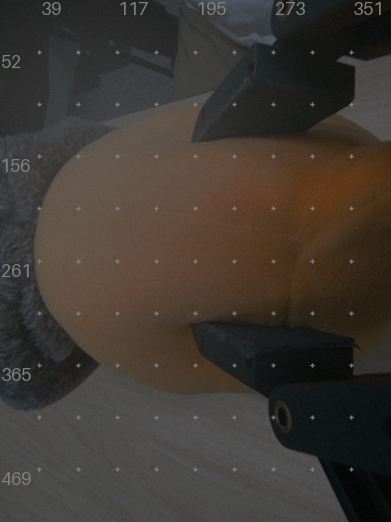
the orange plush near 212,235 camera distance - 84 millimeters.
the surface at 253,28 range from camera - 287 millimeters.
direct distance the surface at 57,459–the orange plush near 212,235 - 299 millimeters.
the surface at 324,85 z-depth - 72 millimeters.
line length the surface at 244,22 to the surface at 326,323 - 288 millimeters.
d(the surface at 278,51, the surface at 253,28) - 264 millimeters.
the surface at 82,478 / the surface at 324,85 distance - 312 millimeters.
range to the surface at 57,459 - 295 millimeters.
